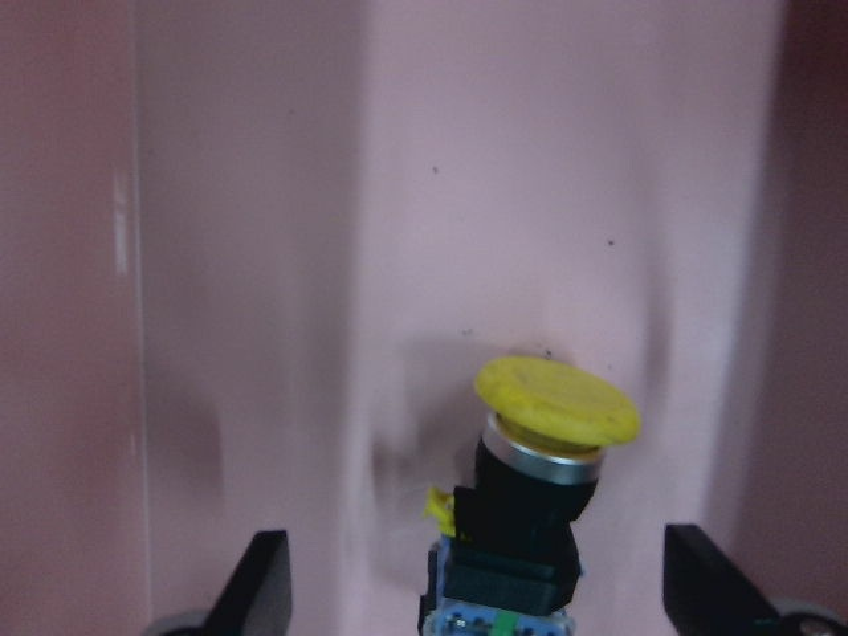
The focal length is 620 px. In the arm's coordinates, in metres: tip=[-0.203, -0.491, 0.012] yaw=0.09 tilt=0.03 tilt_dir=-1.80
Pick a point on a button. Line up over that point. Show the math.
Button: at (538, 476)
Going straight down, the gripper lands at: (472, 541)
Offset right in the picture: about 0.013 m
Offset up in the picture: about 0.026 m
Picture right, in the arm's axes = (cos(yaw), sin(yaw)) = (cos(0.09), sin(0.09)) = (0.996, 0.090)
Picture up, in the arm's axes = (-sin(yaw), cos(yaw)) = (-0.090, 0.996)
Move = offset right * picture right + offset up * picture up = 0.013 * (0.996, 0.090) + 0.026 * (-0.090, 0.996) = (0.011, 0.027) m
Goal = tip + move = (-0.203, -0.491) + (0.011, 0.027) = (-0.192, -0.464) m
Distance to move = sqrt(0.011^2 + 0.027^2) = 0.029 m
Lined up to begin with (within 0.02 m)? 0.029 >= 0.02, so no
